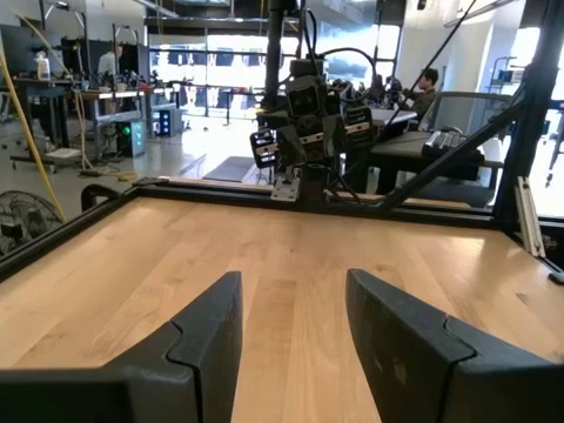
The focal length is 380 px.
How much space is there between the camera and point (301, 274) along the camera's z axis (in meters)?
0.511

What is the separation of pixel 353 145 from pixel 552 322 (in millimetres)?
331

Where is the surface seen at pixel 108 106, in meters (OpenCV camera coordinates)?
(-2.000, -1.213, 4.262)

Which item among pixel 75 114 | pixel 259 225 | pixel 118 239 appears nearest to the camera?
pixel 118 239

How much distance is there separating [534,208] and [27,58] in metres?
4.828

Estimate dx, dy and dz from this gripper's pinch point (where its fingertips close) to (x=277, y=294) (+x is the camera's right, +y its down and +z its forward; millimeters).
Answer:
(-8, 79, 346)

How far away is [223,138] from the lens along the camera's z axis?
5004 millimetres

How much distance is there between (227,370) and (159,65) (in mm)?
5201

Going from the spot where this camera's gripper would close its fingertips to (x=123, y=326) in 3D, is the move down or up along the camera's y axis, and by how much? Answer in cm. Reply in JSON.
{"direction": "down", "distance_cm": 9.6}

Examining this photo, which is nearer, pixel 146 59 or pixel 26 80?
pixel 26 80

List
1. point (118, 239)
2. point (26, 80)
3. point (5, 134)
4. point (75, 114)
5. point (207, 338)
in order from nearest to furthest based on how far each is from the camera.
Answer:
point (207, 338) → point (118, 239) → point (26, 80) → point (75, 114) → point (5, 134)

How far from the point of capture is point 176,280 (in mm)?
466

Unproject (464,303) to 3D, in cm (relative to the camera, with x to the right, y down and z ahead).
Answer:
(22.0, 11.2, 47.2)

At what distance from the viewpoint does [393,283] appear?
19.94 inches

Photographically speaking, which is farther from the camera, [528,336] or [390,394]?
[528,336]

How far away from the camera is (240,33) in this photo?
4578 mm

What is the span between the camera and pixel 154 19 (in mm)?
4641

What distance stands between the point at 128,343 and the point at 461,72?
503.4 centimetres

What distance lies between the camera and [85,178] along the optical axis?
3.660 metres

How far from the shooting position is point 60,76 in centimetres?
392.9

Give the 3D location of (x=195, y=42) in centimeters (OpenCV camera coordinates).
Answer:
(-107.0, -208.2, 464.6)

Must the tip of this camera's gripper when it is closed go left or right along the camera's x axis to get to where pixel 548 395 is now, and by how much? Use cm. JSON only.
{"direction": "right", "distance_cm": 2.7}

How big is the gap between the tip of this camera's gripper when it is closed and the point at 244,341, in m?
0.282

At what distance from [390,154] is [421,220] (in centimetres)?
52.9

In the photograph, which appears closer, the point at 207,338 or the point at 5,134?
the point at 207,338

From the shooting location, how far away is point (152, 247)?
549mm

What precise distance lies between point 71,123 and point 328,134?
4.553 meters
